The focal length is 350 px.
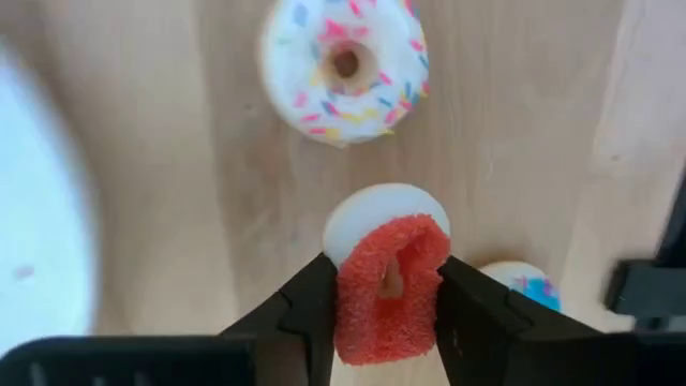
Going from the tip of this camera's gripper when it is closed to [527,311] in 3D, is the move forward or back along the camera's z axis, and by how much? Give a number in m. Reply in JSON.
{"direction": "back", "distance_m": 0.045}

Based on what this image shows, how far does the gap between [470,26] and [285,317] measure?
0.10 meters

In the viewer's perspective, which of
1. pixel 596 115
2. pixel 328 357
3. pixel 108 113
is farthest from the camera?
pixel 596 115

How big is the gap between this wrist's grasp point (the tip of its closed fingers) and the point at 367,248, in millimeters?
25

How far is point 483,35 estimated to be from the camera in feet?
0.37

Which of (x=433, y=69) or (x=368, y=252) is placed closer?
(x=368, y=252)

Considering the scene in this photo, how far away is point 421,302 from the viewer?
0.294 ft

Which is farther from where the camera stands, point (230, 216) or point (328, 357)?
point (230, 216)

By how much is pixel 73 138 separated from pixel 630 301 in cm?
23.3

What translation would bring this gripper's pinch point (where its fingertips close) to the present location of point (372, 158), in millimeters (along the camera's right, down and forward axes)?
(-1, -33, 15)

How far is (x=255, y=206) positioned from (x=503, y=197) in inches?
3.75

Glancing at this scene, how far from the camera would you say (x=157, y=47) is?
0.10 meters

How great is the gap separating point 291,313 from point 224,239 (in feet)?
0.24

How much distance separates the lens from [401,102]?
0.10 m

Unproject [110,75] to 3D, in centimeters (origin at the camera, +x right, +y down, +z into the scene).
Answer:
(-7.2, -3.7, 10.5)

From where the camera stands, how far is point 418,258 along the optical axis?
88 millimetres

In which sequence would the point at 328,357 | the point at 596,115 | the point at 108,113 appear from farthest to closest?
the point at 596,115 → the point at 108,113 → the point at 328,357

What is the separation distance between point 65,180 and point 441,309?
0.368ft

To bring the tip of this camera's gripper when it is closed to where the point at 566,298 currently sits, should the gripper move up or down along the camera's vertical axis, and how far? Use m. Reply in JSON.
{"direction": "down", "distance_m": 0.028}

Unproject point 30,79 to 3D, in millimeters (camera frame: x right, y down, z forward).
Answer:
(-94, -35, 102)

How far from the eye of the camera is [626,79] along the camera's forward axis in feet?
0.41

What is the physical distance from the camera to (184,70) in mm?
107

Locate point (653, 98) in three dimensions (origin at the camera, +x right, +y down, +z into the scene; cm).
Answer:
(11.6, -3.7, 12.9)

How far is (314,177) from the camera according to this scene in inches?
4.88

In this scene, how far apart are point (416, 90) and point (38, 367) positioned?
0.311 ft

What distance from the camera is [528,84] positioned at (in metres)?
0.12
